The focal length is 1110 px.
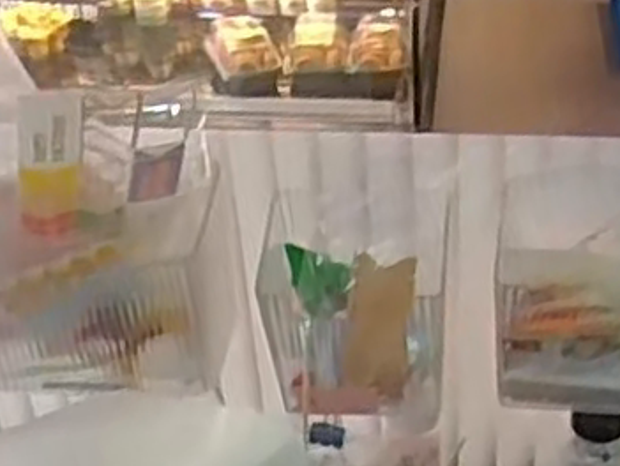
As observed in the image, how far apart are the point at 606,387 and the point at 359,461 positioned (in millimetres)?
227

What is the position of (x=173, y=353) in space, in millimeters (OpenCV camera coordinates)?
(-83, 75, 699)

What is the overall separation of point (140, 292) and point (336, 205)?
0.133 meters

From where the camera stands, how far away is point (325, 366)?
0.695 metres

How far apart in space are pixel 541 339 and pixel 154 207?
245 millimetres

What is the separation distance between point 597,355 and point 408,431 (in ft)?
0.549

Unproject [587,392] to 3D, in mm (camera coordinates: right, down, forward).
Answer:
(169, 98, 665)

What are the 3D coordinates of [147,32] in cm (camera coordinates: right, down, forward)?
(-34.0, -42.5, 245.1)

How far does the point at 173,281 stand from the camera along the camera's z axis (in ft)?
2.174

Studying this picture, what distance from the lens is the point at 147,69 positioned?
2.465 m

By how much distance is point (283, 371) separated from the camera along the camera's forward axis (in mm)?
705

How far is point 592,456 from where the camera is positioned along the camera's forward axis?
2.482 feet

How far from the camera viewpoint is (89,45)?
227.6 cm

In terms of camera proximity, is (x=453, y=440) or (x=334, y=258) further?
(x=453, y=440)

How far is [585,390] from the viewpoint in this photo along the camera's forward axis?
0.661 m

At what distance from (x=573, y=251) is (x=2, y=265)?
1.115ft

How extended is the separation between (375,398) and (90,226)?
0.655 ft

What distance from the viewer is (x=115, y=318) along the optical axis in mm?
705

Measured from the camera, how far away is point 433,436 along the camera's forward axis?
0.776 metres
